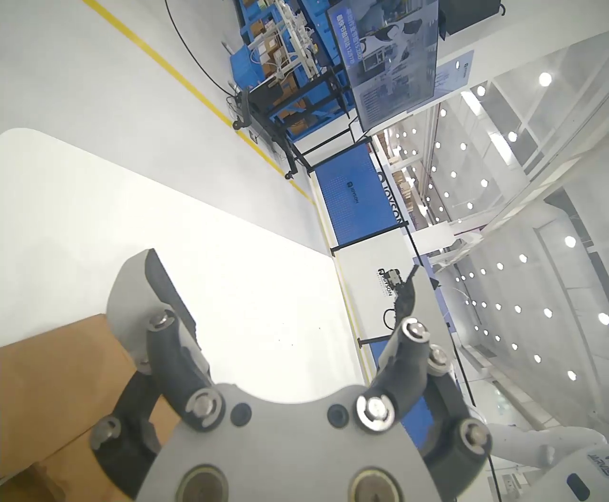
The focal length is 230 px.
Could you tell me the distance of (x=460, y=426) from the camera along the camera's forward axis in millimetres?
60

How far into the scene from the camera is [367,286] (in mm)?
3300

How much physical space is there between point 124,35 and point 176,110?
17.97 inches

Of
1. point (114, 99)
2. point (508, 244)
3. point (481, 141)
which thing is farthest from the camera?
point (508, 244)

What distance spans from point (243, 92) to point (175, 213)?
7.685 feet

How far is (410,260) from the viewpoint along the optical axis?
3089 millimetres

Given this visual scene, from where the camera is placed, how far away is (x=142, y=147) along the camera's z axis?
3.384ft

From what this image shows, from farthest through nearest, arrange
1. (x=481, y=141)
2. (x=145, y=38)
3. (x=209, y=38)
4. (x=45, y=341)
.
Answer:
1. (x=481, y=141)
2. (x=209, y=38)
3. (x=145, y=38)
4. (x=45, y=341)

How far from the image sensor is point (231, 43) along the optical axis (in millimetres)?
2665

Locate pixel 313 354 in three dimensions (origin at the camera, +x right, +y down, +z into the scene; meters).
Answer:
(0.057, 0.250, 0.569)

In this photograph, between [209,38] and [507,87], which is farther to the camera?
[507,87]

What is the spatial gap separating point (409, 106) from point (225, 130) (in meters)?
2.068

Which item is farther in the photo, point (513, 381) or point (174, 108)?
point (513, 381)

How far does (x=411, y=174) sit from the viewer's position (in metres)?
5.599

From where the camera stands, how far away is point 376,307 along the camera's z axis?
3199 millimetres

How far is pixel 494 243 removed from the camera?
535.3 cm

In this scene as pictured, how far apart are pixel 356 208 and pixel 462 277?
5.169m

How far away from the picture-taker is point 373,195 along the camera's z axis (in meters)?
3.439

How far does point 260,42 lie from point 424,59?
6.013 feet

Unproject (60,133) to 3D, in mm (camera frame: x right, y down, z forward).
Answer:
(-804, -424, 726)

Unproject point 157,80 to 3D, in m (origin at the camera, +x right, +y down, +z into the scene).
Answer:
(-0.787, -1.035, 1.275)

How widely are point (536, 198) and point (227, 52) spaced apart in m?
5.550

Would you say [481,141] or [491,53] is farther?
[481,141]
